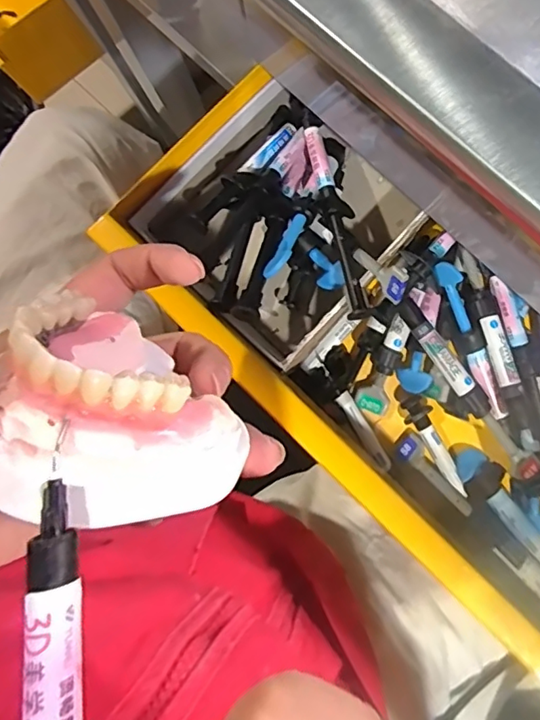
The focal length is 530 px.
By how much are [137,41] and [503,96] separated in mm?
502

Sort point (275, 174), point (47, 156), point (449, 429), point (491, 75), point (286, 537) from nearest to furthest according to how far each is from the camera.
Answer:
1. point (491, 75)
2. point (275, 174)
3. point (449, 429)
4. point (286, 537)
5. point (47, 156)

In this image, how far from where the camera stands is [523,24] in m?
0.14

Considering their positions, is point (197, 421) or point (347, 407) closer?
point (197, 421)

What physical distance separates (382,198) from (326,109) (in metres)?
0.07

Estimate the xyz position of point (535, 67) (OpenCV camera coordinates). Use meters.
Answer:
(0.087, -0.095, 0.144)

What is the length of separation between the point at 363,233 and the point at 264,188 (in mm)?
80

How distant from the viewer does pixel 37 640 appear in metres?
0.13

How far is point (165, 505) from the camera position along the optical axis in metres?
0.16

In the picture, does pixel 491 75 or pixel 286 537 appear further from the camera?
pixel 286 537

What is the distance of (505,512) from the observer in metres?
0.31

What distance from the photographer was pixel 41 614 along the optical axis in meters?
0.13

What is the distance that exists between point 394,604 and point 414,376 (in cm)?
15.7

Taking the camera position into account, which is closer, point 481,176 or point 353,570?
point 481,176

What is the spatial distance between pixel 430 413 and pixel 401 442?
0.96 inches

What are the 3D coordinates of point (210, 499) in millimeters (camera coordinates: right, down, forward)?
(-15, 36, 170)

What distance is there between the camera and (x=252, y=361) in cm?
28.7

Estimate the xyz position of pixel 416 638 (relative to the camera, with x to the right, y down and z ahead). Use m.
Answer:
(0.099, 0.168, 0.380)

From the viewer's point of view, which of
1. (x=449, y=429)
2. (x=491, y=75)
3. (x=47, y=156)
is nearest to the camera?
(x=491, y=75)

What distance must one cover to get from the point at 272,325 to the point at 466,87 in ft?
0.69

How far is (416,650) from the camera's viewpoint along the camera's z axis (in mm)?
381

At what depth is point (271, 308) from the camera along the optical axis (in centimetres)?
34.0

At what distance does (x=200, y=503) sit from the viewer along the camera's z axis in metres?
0.17
